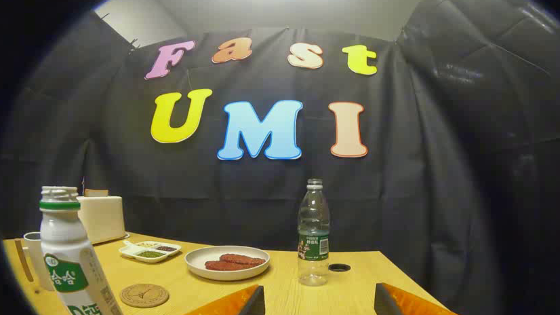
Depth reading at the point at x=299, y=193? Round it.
Approximately 0.91 m

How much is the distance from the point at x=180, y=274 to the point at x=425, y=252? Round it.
Approximately 0.79 m

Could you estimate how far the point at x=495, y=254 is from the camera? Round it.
Approximately 0.32 m

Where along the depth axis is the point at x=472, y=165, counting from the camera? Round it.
Approximately 0.49 m

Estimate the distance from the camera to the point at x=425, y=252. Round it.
Approximately 0.60 m

